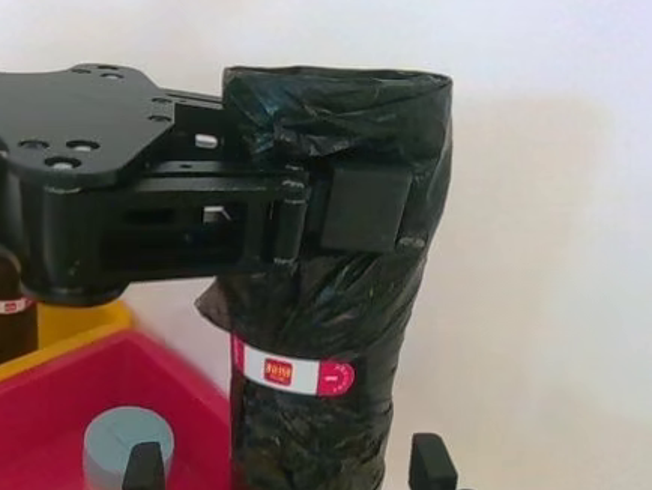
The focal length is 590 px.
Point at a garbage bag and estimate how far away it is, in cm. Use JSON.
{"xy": [329, 326], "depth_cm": 13.9}
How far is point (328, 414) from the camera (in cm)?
15.2
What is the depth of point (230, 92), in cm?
12.4
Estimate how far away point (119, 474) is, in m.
0.31
